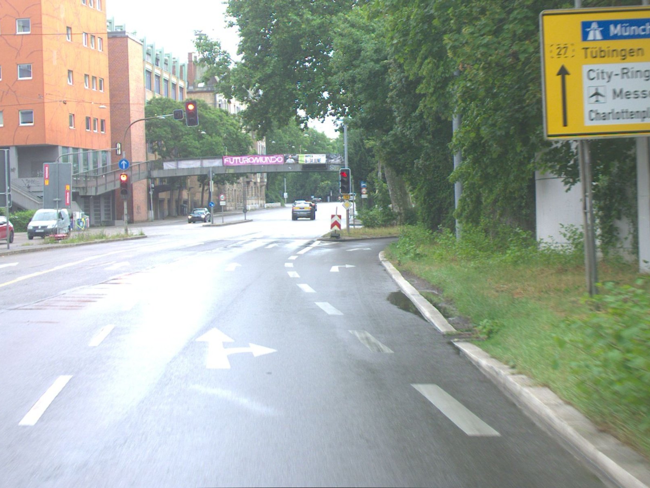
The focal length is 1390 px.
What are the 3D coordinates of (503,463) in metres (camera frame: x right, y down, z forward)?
(1.14, 1.38, 8.87)

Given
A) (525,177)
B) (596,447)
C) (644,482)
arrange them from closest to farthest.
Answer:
(644,482), (596,447), (525,177)

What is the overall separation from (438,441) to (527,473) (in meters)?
1.26

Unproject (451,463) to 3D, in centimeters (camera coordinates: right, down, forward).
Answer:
(82, 141, 900)

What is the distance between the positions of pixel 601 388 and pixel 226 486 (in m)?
2.89

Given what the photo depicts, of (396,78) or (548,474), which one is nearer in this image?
(548,474)

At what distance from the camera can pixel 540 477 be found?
28.0ft

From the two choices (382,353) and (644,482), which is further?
(382,353)

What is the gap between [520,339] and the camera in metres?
15.8

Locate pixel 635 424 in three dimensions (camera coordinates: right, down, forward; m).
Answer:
(2.00, 1.15, 9.00)

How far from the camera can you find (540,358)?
13.2 meters

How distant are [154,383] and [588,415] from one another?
13.5 feet

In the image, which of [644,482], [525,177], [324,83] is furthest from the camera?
[324,83]

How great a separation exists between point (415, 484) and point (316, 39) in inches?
2651

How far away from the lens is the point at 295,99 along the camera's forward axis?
7886 centimetres

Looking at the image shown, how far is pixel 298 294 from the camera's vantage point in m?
26.2

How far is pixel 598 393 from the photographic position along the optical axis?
32.3 feet

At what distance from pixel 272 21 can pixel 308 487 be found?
6947 cm

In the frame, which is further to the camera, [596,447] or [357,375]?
[357,375]

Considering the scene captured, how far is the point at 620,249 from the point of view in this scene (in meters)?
25.2

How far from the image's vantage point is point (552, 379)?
11.9 meters

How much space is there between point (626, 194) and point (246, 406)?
17548 millimetres

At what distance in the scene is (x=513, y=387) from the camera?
12788 mm
